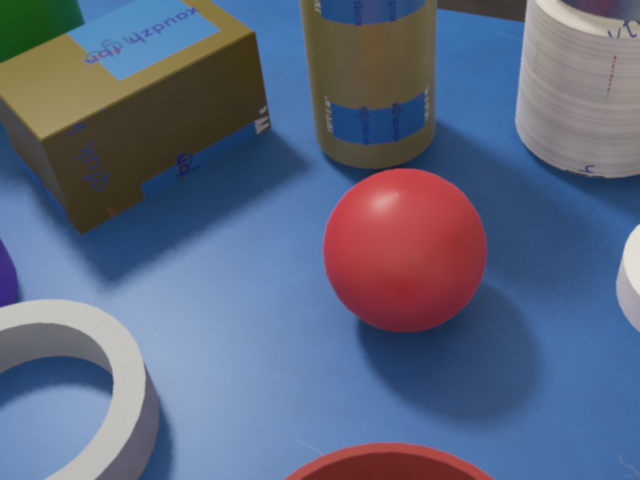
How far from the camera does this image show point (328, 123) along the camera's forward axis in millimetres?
420

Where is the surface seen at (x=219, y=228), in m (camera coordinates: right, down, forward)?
(-0.049, -0.006, 0.419)

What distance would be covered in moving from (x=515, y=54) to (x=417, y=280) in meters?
0.221

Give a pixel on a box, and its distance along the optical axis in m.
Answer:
(132, 104), 0.399 m

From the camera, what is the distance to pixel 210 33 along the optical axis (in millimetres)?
423

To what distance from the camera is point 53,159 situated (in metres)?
0.388

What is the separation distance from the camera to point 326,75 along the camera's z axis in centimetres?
39.7

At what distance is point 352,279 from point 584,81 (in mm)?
140

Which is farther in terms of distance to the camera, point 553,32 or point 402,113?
point 402,113

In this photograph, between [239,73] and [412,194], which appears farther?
[239,73]

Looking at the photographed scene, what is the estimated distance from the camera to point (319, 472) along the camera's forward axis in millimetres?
235

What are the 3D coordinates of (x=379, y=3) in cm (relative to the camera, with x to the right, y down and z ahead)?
(2.5, -9.9, 36.1)

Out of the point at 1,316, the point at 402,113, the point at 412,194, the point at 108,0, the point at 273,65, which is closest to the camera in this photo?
the point at 412,194

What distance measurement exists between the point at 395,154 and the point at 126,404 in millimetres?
181

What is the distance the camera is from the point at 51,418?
354 millimetres

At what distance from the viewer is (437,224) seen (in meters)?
0.324

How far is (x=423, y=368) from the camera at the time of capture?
1.163 feet

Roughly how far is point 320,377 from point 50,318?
115mm
